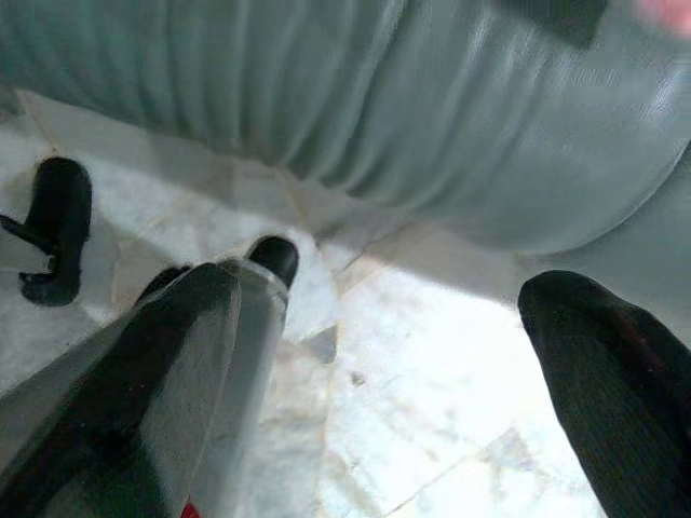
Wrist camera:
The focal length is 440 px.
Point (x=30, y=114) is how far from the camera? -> Around 0.567 m.
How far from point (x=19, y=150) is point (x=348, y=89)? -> ~0.604 m
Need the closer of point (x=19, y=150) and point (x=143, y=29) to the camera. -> That would be point (x=143, y=29).
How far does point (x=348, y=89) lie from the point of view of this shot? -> Its depth is about 0.149 m.
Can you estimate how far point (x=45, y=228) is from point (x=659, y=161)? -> About 0.621 m, straight-line.
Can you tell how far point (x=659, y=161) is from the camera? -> The camera is 0.163 m from point (x=659, y=161).
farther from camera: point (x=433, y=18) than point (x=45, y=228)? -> no
